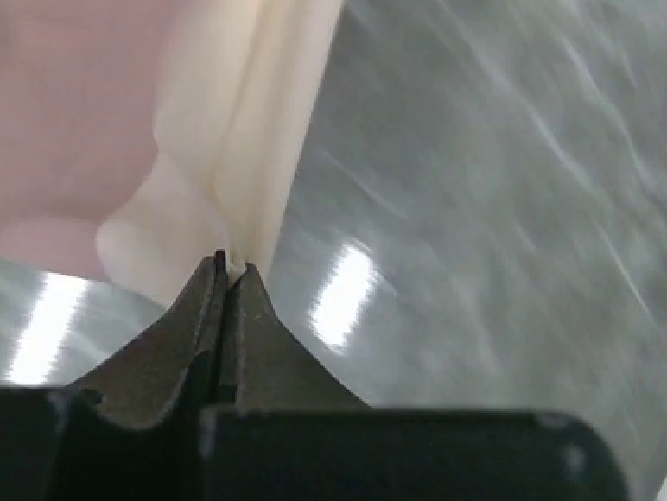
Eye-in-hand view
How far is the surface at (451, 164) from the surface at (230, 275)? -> 7.2 in.
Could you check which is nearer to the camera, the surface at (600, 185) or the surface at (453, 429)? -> The surface at (453, 429).
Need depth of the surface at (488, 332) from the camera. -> 12.1 in.
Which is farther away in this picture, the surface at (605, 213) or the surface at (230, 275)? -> The surface at (605, 213).
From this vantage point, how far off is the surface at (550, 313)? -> 12.3 in.
